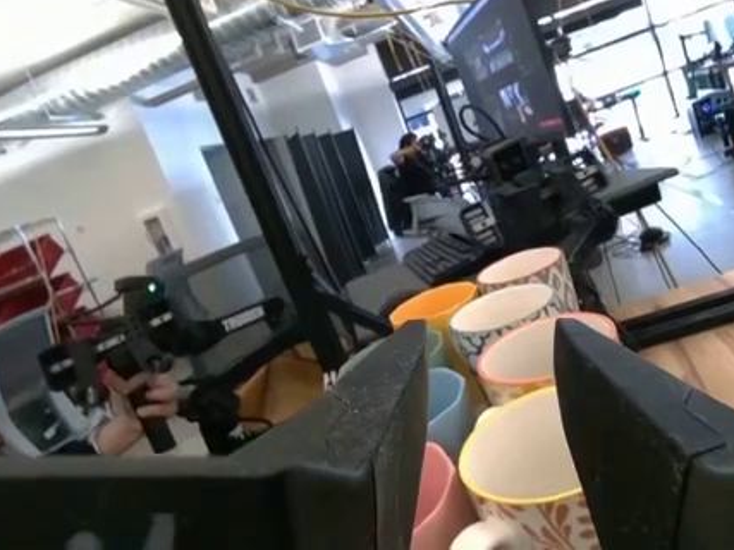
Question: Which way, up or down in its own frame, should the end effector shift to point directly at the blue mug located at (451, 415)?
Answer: down

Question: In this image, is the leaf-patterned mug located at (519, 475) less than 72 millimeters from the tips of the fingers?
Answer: No

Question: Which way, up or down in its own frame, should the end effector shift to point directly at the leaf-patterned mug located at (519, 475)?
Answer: down

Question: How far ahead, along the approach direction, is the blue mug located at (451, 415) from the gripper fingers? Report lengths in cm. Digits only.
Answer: 16.5

